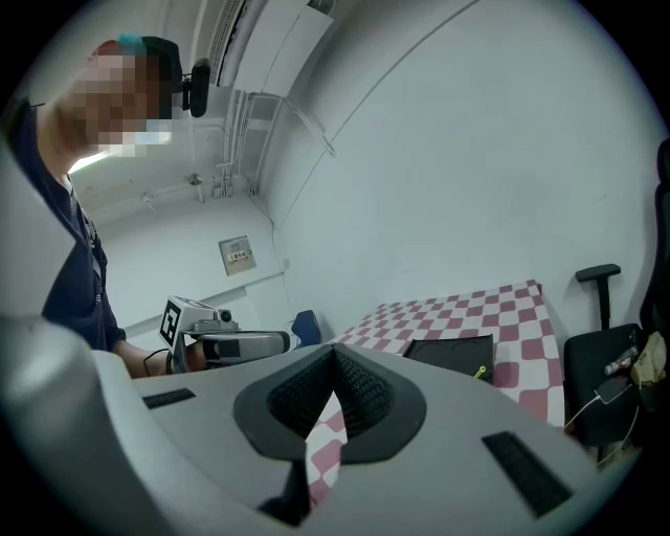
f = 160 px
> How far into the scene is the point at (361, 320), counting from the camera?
42 in
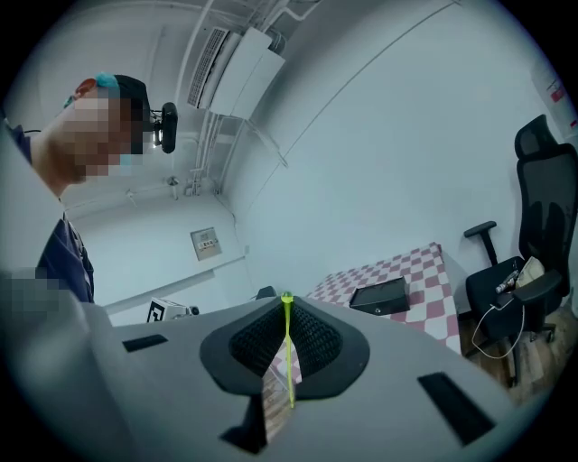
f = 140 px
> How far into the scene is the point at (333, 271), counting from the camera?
52 in
